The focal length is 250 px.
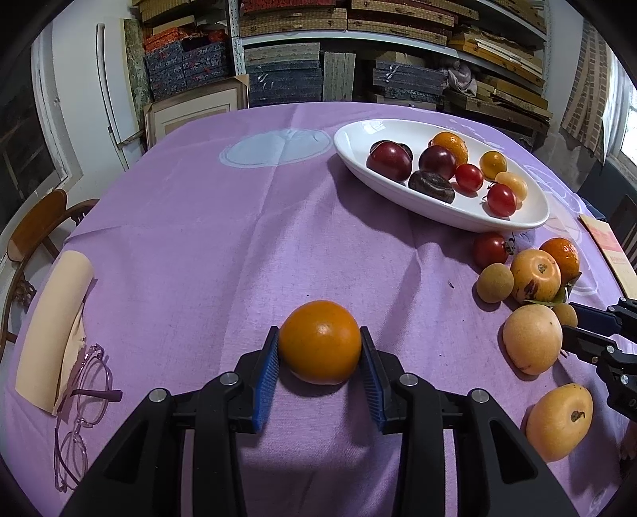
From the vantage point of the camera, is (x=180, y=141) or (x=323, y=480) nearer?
(x=323, y=480)

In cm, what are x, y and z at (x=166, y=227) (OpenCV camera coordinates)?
(-15.2, -4.4, 20.6)

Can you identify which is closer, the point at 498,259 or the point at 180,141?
the point at 498,259

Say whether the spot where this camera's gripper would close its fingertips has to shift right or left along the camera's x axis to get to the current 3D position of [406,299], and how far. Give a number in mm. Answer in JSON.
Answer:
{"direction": "right", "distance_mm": 54}

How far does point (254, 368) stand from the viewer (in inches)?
3.46

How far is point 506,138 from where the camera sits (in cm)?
46.6

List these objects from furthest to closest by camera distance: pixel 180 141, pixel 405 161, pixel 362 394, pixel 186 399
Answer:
pixel 180 141, pixel 405 161, pixel 362 394, pixel 186 399

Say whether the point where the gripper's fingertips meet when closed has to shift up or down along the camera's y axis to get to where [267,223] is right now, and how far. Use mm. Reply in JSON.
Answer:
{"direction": "up", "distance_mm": 74}

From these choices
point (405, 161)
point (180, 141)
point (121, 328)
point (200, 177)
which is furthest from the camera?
point (180, 141)

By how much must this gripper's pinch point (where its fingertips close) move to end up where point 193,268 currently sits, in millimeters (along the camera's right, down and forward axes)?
(-96, -37, 39)

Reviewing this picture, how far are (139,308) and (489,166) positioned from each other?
387mm

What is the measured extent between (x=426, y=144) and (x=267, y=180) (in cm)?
23.1

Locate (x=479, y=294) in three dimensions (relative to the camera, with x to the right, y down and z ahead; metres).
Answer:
(0.108, 0.016, 0.140)

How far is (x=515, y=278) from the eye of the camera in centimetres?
12.9

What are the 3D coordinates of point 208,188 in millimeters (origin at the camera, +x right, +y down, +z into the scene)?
(-127, -94, 249)

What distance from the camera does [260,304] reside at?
14.7 cm

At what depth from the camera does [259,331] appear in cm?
13.5

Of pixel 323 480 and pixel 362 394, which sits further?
pixel 362 394

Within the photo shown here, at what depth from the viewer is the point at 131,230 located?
20.8 centimetres

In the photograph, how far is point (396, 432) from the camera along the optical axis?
65mm

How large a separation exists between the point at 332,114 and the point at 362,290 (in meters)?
0.446

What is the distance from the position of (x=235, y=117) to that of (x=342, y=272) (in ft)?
1.748

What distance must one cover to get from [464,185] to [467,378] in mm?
187

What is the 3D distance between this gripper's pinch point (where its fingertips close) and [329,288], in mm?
34

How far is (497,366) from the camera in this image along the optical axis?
11.2cm

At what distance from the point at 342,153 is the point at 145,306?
203 mm

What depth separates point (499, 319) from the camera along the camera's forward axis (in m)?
0.133
